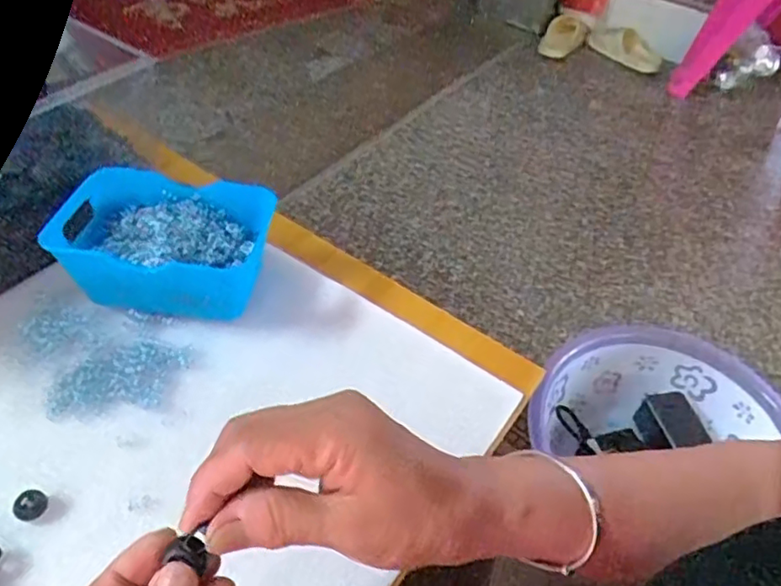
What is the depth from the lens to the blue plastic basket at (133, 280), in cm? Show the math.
Opposite edges: (38, 233), (261, 264)
Real size across the view ≈ 17.9 cm
Apparent size = √((261 - 38)² + (264 - 233)²) = 225 px
Focal length ≈ 610 px
Distance = focal length × real size / apparent size = 610 × 17.9 / 225 = 48.5 cm
